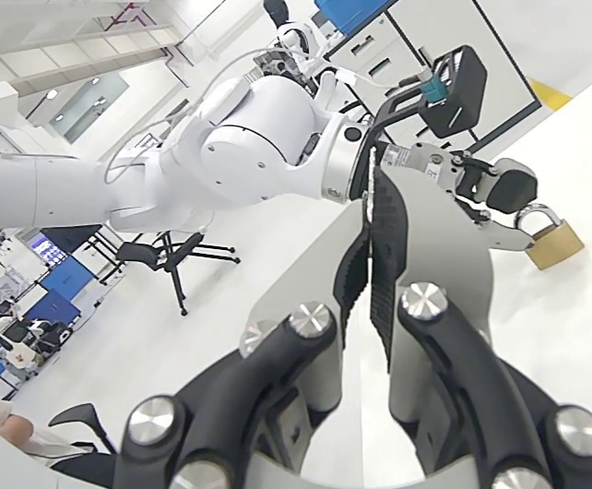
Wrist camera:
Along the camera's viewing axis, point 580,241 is 14.1 inches out.
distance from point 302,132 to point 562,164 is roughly 11.8 inches
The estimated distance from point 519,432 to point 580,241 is 14.4 inches.
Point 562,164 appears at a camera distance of 17.9 inches.
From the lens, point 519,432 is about 2.6 inches away.
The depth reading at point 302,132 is 14.9 inches.
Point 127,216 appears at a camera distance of 19.9 inches.
